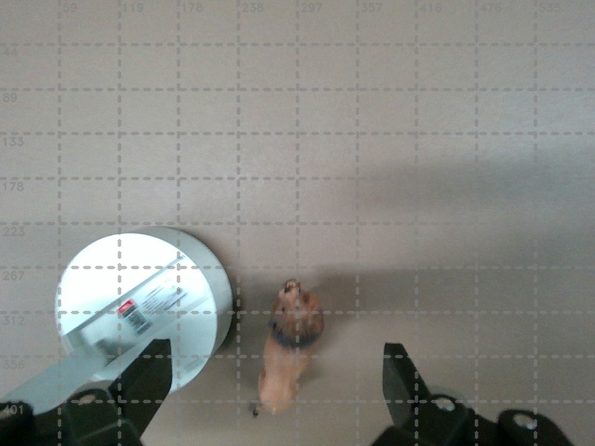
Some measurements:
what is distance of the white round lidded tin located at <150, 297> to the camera Approximately 25.6 cm.
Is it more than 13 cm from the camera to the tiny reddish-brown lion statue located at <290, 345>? Yes.
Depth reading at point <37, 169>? Approximately 27.9 cm.
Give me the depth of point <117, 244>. Approximately 24.2 cm.
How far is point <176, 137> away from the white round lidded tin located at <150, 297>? Approximately 11.8 cm.
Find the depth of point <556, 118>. Approximately 23.8 cm.
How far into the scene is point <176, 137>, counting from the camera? Approximately 26.5 cm.
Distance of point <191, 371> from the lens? Approximately 24.8 cm.
